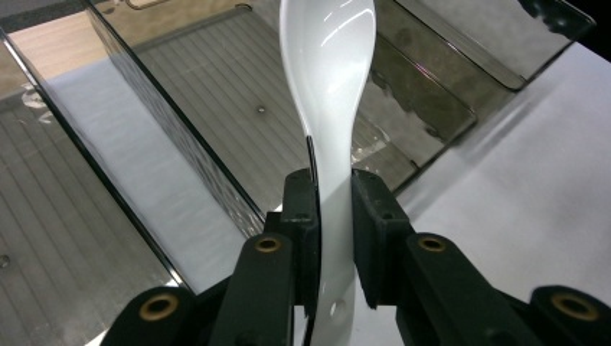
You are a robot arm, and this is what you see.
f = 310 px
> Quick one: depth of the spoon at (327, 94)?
4 in
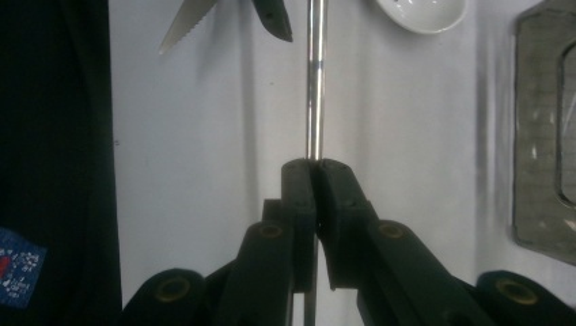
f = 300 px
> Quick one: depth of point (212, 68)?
7 in
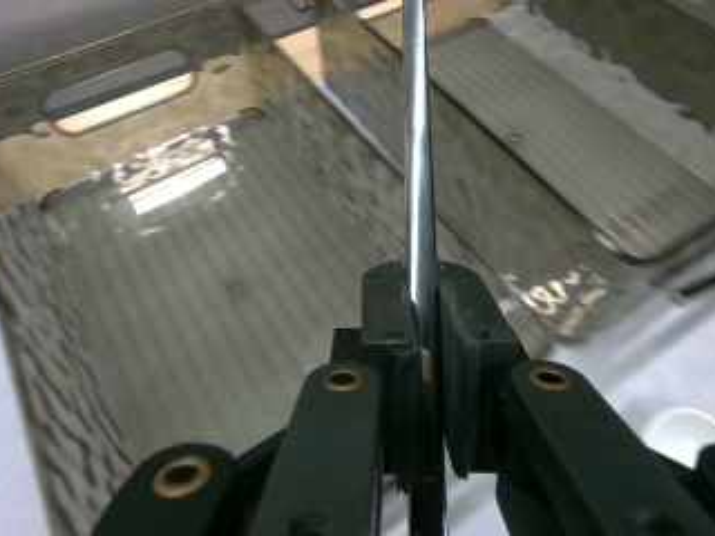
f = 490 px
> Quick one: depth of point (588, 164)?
12 in
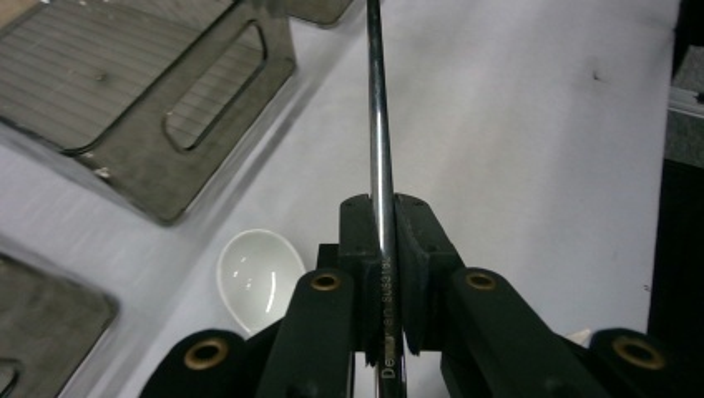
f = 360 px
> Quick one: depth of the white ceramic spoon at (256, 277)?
8 in
